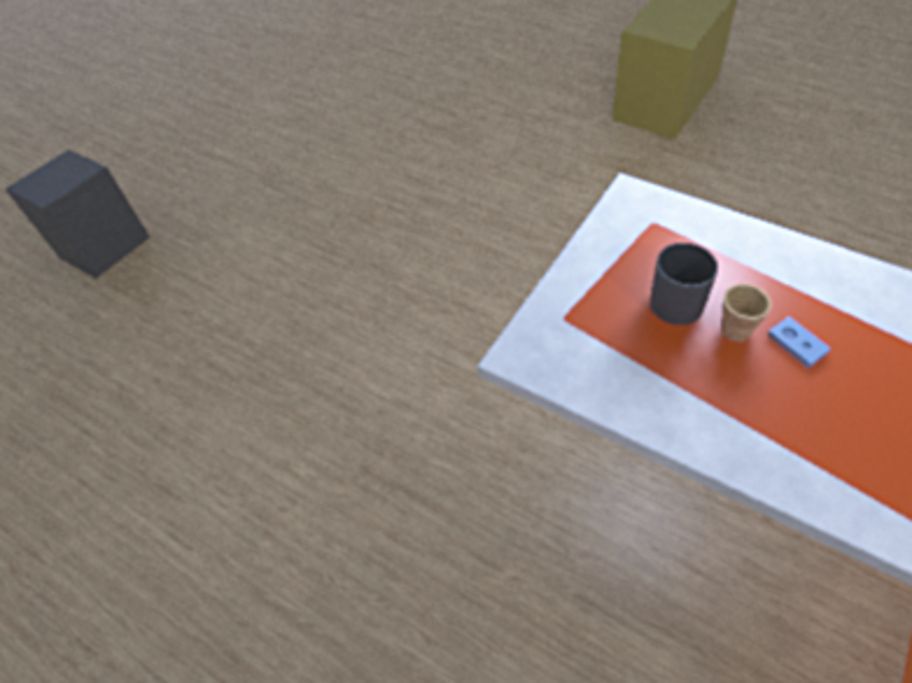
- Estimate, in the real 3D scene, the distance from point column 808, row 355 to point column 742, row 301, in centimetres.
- 12.2 centimetres
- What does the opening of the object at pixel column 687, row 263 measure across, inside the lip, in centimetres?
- 8.7 centimetres
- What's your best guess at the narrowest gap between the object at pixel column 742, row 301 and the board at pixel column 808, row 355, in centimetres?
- 2.2 centimetres
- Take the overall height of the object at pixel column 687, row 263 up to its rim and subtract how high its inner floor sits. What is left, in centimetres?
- 8.7 centimetres
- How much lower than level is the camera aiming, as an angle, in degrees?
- 53°
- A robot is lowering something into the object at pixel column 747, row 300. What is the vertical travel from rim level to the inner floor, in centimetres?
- 6.8 centimetres
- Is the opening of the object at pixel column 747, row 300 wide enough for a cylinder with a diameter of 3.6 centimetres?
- yep
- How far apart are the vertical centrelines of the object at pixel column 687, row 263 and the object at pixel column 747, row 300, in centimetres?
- 9.9 centimetres
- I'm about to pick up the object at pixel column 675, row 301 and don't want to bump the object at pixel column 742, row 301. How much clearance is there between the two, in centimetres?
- 1.9 centimetres
